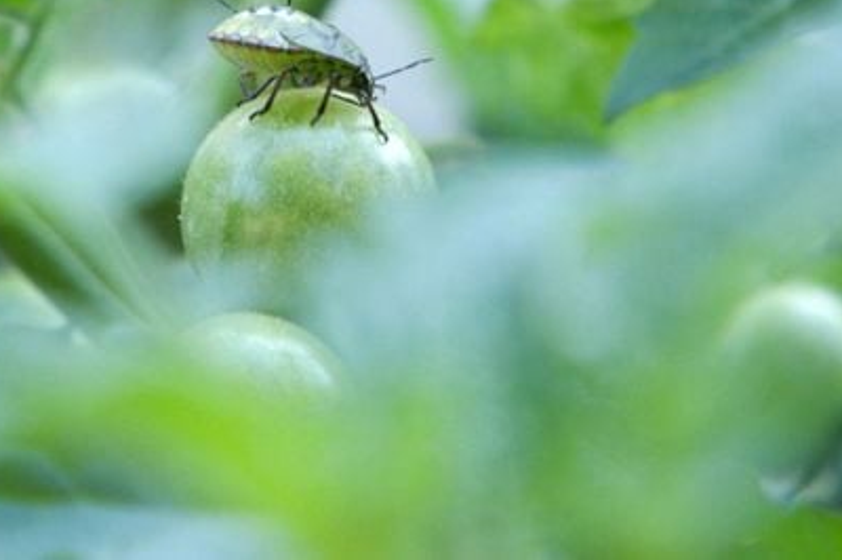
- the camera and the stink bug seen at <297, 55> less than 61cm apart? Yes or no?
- Yes.
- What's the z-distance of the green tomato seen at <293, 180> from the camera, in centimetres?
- It's about 25.3cm away.
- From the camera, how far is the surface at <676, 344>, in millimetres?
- Maybe 183mm.
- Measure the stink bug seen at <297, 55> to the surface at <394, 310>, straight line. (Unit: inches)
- It comes to 3.7in.
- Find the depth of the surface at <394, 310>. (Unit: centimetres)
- Approximately 18.6cm.
